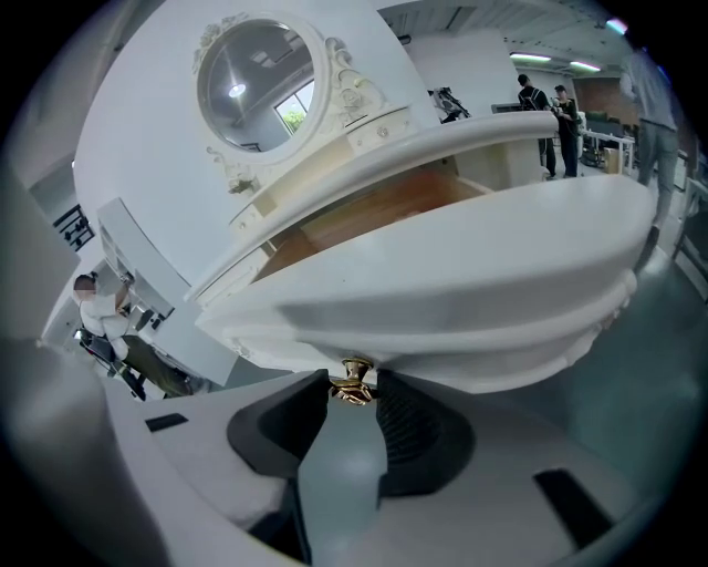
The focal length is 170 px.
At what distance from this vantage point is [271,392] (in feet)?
0.225

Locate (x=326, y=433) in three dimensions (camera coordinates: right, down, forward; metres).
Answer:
(-0.128, 0.684, 0.638)

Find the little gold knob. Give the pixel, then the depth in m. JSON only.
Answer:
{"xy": [354, 378], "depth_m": 0.101}

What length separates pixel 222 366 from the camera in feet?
4.089

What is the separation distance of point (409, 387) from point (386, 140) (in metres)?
0.491

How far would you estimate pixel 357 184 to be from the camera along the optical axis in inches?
6.74

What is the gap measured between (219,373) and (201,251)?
3.648ft

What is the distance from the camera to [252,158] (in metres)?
0.467

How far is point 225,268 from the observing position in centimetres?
32.2

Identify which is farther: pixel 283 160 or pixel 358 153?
pixel 283 160

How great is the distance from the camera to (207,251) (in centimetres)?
84.4

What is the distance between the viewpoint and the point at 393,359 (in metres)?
0.100

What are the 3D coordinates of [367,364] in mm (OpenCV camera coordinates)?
(9, 51, 106)

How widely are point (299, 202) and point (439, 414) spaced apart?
247 mm

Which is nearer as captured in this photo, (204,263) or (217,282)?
(217,282)

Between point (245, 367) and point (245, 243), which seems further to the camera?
point (245, 367)

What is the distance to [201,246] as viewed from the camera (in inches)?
32.06

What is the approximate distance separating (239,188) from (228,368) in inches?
62.70
